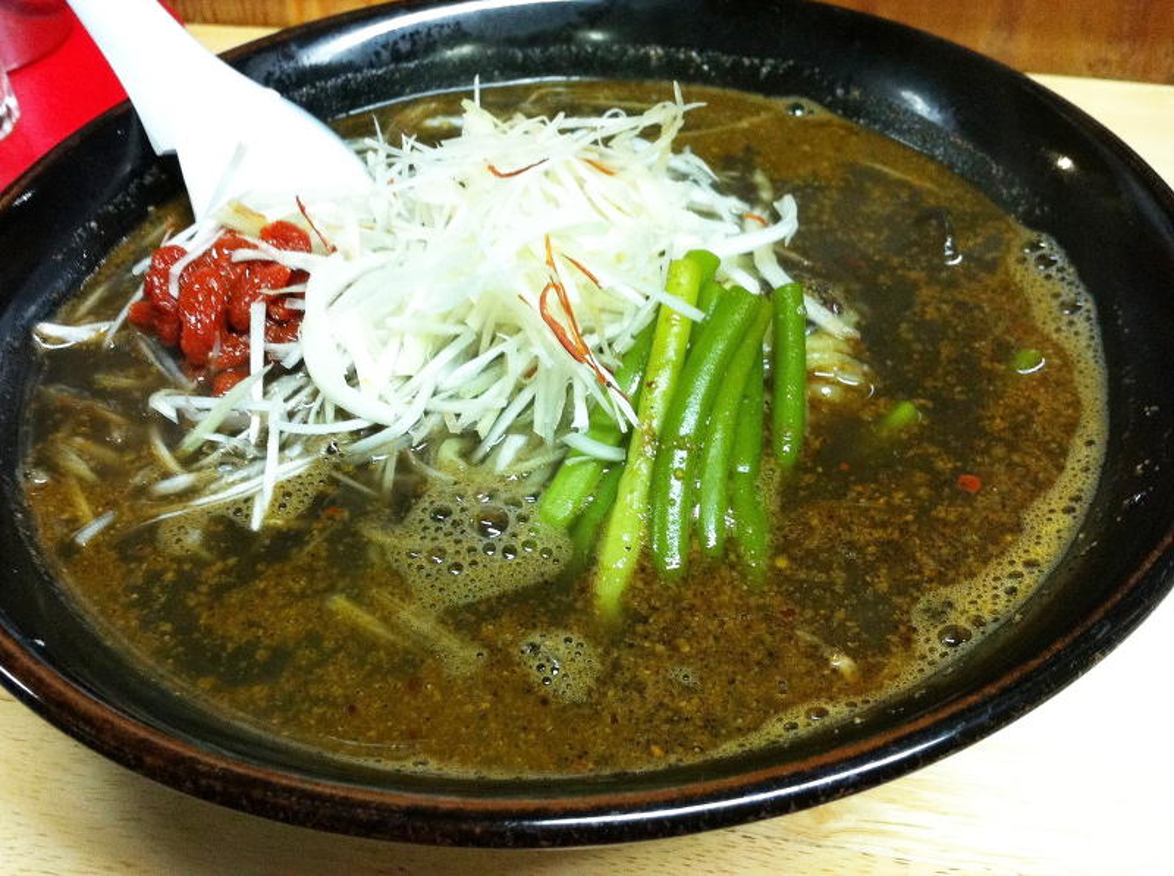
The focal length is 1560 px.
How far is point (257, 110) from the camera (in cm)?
29.6
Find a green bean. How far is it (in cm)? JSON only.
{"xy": [647, 438], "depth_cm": 25.3}
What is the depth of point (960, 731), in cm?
20.4
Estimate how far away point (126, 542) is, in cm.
24.8
